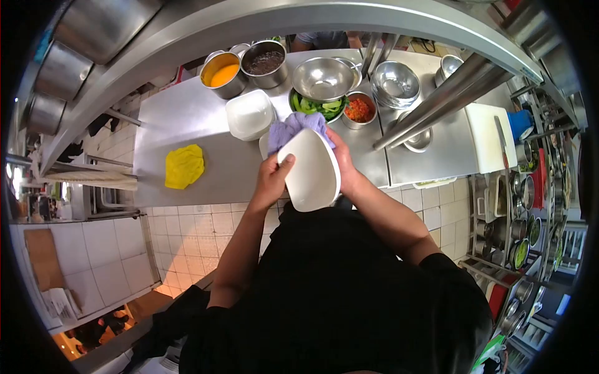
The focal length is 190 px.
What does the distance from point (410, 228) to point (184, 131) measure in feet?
2.84

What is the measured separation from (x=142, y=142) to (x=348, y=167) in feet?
3.09

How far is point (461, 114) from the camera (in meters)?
0.59

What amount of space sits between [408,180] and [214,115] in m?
0.81

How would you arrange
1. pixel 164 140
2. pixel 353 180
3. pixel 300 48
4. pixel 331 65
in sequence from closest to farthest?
pixel 353 180, pixel 331 65, pixel 164 140, pixel 300 48

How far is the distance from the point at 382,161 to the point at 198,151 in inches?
27.63

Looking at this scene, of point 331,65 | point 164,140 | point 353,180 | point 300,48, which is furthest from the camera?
point 300,48

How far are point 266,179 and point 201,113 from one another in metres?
0.54

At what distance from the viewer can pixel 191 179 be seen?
67.8 centimetres

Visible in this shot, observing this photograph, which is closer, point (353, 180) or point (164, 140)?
point (353, 180)

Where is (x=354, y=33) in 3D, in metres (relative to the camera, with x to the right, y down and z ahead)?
(0.284, -0.755, 0.779)

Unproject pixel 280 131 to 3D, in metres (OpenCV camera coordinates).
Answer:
(-0.045, -0.101, 0.422)

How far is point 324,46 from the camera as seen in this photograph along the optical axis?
3.468 feet

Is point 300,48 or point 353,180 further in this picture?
point 300,48

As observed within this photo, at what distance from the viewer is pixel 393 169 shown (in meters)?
0.64

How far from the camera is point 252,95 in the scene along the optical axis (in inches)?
22.80

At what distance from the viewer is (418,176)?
0.65m

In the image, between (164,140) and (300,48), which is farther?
(300,48)

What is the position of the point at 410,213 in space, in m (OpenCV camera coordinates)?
(0.242, 0.082, 0.370)

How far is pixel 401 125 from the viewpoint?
1.373ft

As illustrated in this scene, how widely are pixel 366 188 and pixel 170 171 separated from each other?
2.450 ft

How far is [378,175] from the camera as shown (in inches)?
25.61

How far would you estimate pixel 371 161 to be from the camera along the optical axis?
2.161 ft
